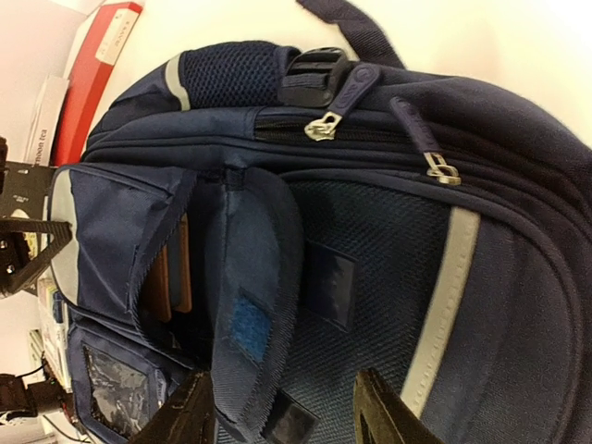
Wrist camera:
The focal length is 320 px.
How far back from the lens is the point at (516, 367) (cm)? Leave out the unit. 9.2
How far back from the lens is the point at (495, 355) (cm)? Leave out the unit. 9.6
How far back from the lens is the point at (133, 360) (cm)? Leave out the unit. 18.8
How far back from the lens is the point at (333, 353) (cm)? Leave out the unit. 12.5
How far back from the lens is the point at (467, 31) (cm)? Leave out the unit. 14.4
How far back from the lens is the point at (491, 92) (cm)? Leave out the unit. 10.3
